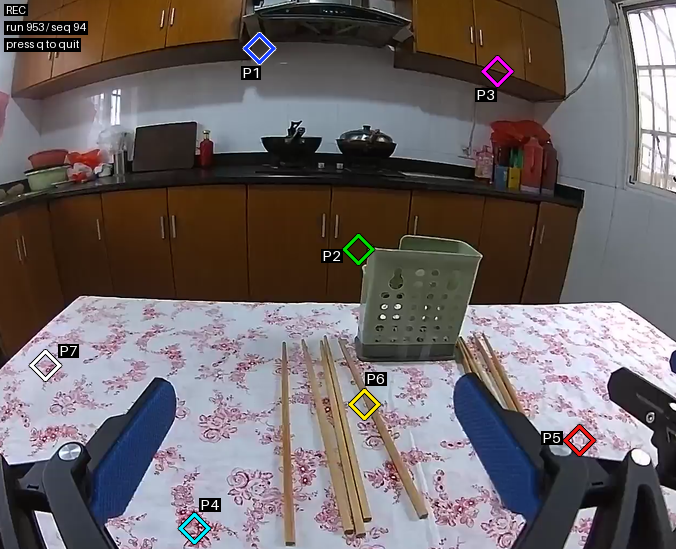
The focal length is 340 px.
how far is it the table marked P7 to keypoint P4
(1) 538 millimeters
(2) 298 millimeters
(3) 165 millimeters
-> 2
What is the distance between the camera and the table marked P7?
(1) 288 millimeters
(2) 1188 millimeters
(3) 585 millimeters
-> 1
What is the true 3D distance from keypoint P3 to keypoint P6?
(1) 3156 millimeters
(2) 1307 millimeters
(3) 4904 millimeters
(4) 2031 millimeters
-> 4
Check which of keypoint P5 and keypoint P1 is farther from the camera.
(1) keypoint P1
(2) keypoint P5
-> 1
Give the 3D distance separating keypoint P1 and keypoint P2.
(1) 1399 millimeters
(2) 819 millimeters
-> 1
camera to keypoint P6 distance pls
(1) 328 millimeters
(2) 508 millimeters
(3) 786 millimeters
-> 1
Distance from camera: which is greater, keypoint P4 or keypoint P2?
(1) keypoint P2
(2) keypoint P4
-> 1
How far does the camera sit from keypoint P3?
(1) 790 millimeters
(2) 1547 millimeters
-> 2
